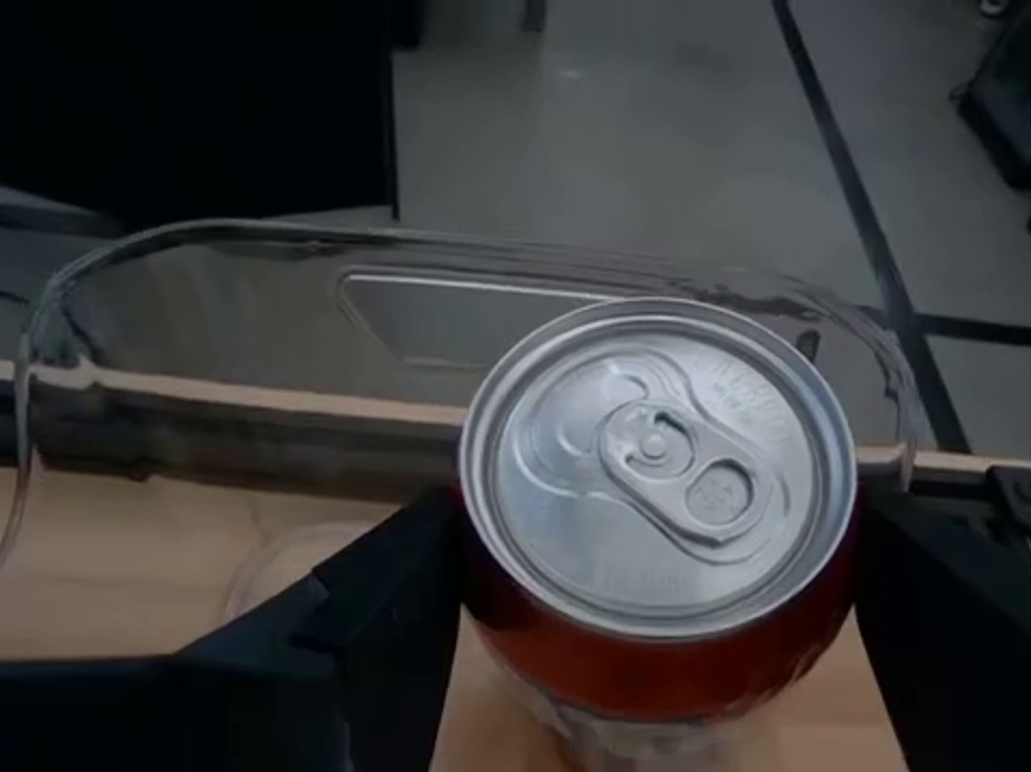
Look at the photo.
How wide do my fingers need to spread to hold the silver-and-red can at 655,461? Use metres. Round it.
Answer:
0.05 metres
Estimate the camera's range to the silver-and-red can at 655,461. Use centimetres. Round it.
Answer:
9 centimetres
